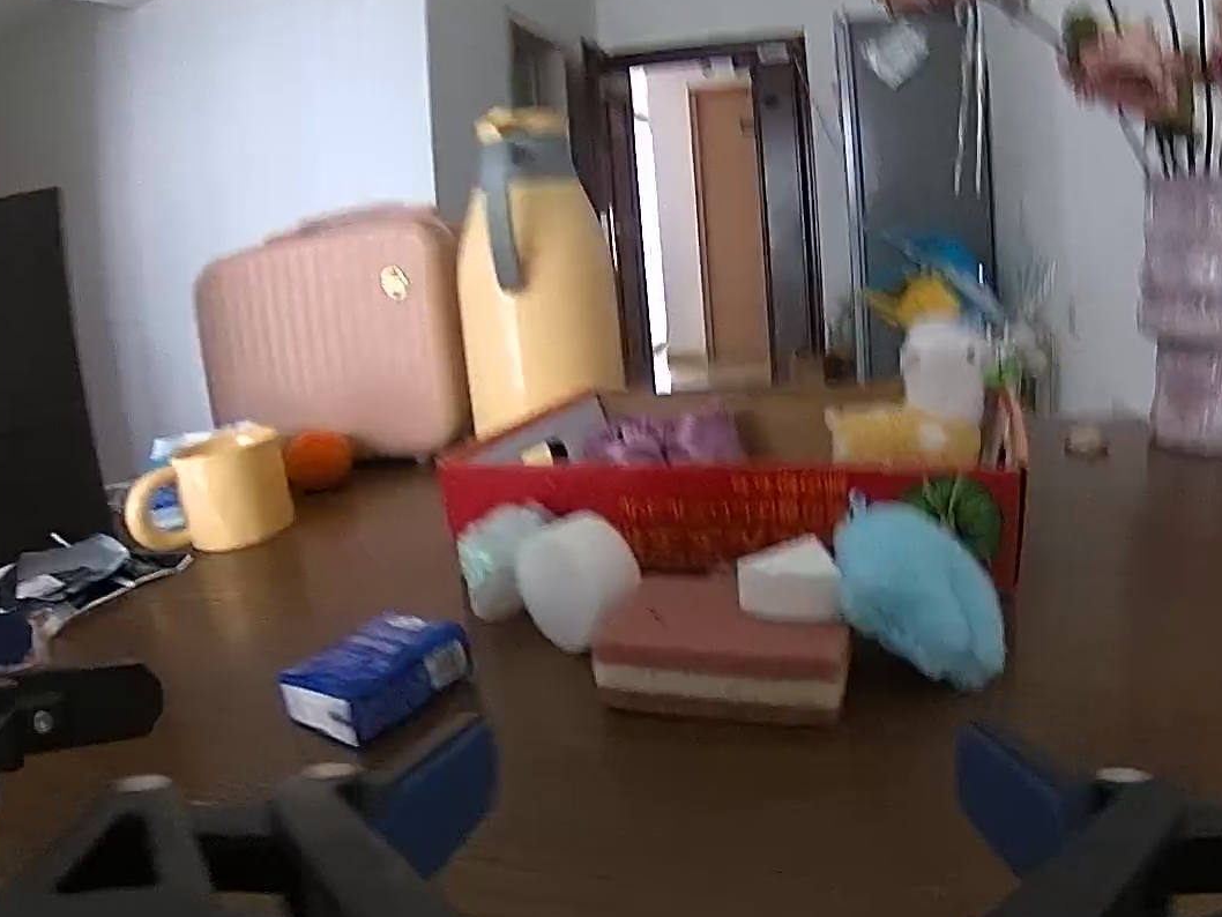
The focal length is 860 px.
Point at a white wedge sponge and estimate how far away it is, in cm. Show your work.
Pixel: (788, 579)
Edge pixels: (737, 579), (840, 579)
Size in the image = 840 - 737 = 103 px
Actual size: about 4.2 cm
Distance from the camera = focal length * actual size / size in the image = 860 * 4.2 / 103 = 35.1 cm
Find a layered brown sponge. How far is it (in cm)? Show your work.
Pixel: (722, 657)
Edge pixels: (598, 635), (850, 657)
Size in the image = sqrt((850 - 598)^2 + (657 - 635)^2) = 253 px
Actual size: about 10.1 cm
Distance from the camera = focal length * actual size / size in the image = 860 * 10.1 / 253 = 34.3 cm
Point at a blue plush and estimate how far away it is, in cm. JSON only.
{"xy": [918, 594], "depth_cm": 32.9}
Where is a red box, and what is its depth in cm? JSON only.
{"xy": [728, 501], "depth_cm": 44.4}
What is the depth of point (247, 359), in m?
0.768
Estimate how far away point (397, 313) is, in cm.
74.4
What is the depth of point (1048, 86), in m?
1.929
